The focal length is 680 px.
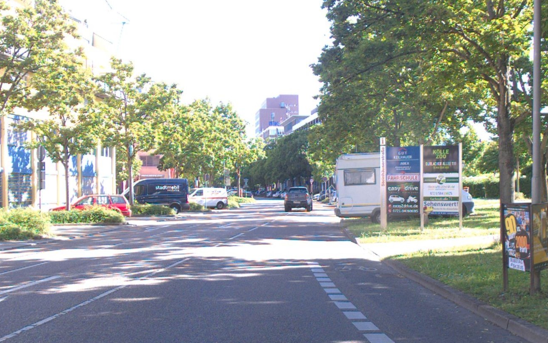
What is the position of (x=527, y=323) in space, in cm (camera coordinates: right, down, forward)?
(283, 162, 750)

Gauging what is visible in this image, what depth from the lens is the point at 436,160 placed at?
2325 cm

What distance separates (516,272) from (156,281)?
614 cm

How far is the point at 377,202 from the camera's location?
93.7 feet

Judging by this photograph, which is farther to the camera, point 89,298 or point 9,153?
point 9,153

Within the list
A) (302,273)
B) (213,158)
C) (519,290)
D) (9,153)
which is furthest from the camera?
(213,158)

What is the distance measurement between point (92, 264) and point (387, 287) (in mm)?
7575

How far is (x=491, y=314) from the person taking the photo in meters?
8.40

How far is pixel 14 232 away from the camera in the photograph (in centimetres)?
2479

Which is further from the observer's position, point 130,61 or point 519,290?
point 130,61

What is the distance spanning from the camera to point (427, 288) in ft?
36.5

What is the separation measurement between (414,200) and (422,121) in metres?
3.23

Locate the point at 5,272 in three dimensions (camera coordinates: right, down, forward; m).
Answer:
(-5.74, 2.05, 14.67)

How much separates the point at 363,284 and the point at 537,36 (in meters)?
4.67

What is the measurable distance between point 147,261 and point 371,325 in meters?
8.67

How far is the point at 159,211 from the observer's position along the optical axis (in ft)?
150

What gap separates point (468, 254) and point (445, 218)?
1325cm

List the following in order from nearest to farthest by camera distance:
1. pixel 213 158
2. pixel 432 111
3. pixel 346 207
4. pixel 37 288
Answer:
pixel 37 288
pixel 432 111
pixel 346 207
pixel 213 158

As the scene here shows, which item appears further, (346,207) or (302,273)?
(346,207)

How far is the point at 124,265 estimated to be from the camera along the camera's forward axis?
49.2 ft

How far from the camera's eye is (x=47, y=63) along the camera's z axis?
25538 millimetres

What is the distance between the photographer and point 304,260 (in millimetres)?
15867

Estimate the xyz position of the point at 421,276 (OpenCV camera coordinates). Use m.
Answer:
(2.59, 1.76, 11.86)
